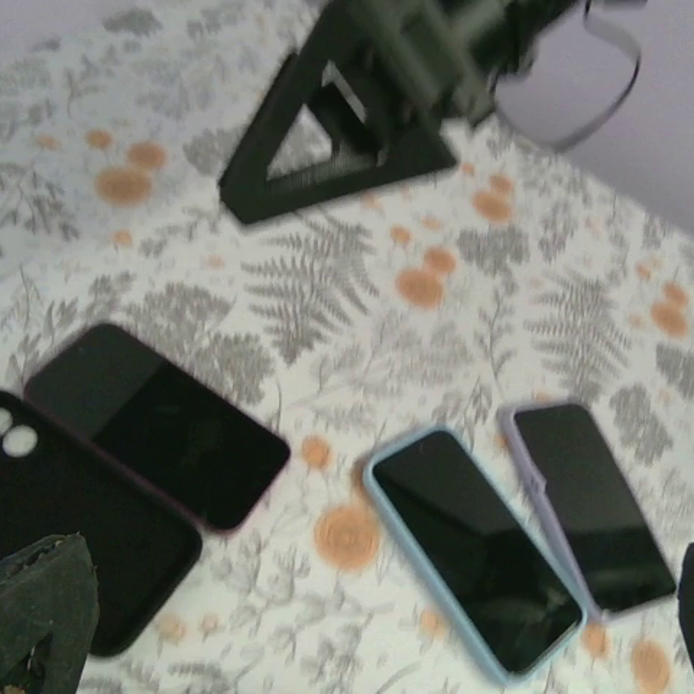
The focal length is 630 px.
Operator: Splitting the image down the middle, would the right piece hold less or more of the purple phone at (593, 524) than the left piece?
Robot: more
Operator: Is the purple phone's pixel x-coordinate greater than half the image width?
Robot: yes
